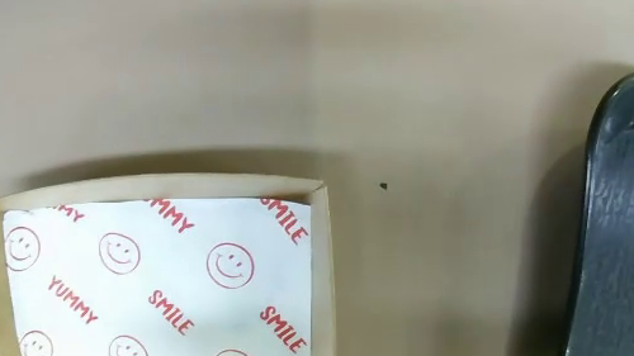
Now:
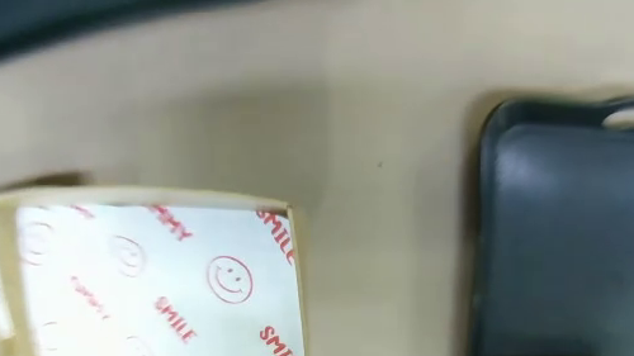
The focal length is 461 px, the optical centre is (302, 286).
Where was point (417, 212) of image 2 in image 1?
[451, 277]
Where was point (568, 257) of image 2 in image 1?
out of view
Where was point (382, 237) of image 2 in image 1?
[381, 321]
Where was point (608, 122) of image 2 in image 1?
out of view
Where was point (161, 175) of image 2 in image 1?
[7, 194]
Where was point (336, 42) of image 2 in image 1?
out of view
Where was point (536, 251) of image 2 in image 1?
out of view
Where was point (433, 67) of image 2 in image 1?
[491, 4]
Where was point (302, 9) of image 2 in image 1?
out of view
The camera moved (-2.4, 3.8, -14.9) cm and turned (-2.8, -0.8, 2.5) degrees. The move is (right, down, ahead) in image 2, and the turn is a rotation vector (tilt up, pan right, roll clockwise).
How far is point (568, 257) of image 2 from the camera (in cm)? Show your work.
Match in image 1: out of view, so can't triangulate
Depth by eye ≈ 30.7 cm
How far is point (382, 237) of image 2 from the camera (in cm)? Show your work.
Match in image 1: (381, 321)
Lens distortion: small
Without the rotation = (381, 321) rotated by (2.8, 0.8, -2.5) degrees = (388, 295)
Disparity in y = 295 - 237 = 58 px
Pixels from centre = 295 - 286 = 9 px
Depth = (focal length × move down - pixels from centre × move ahead) / disparity = (461 × 3.8 - 9 × (-14.9)) / 58 = (1751.8 - (-134.1)) / 58 = 1885.9 / 58 = 32.5 cm
